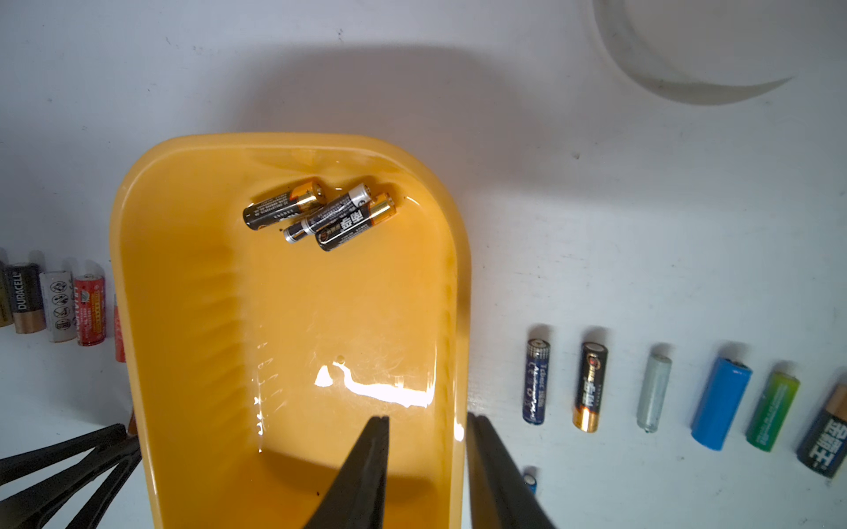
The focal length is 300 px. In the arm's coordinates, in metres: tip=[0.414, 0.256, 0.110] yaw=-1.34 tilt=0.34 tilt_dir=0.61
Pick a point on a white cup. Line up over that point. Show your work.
White cup: pixel (687, 69)
Spot straight below the gripper: (443, 326)
Gap right in the picture ≈ 0.122 m
Gap up in the picture ≈ 0.134 m
Picture right, in the arm's axes = (cos(yaw), sin(yaw)) = (cos(-1.34), sin(-1.34)) = (0.229, -0.973)
Picture up, in the arm's axes = (-sin(yaw), cos(yaw)) = (0.973, 0.229)
Move = gap right · picture right + gap up · picture up = 0.122 · (0.229, -0.973) + 0.134 · (0.973, 0.229) = (0.158, -0.088) m
New position = tip + move = (0.414, 0.256) + (0.158, -0.088) = (0.572, 0.168) m
Length of the move = √(0.158² + (-0.088)²) = 0.181 m
Lined up before the move (within 0.02 m)? 0.181 ≥ 0.02, so no
